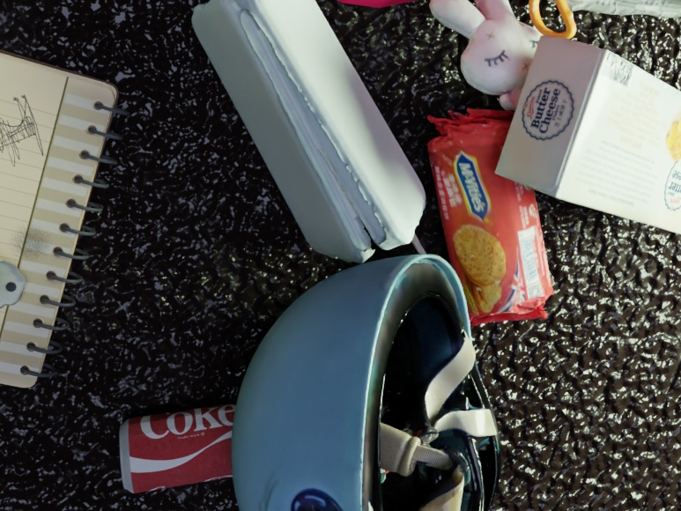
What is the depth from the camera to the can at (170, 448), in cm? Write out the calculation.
Edge pixels: (120, 458), (230, 442)
Real size parallel to the image plane ≈ 8.3 cm
Size in pixels = √((230 − 120)² + (458 − 442)²) = 111 px
Focal length ≈ 810 px
Depth = focal length × real size ÷ size in pixels = 810 × 8.3 ÷ 111 = 60.6 cm
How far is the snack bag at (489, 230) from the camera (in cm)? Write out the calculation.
Edge pixels: (470, 108), (511, 320)
Real size parallel to the image plane ≈ 16.8 cm
Size in pixels = √((511 − 470)² + (320 − 108)²) = 216 px
Depth = focal length × real size ÷ size in pixels = 810 × 16.8 ÷ 216 = 63.0 cm
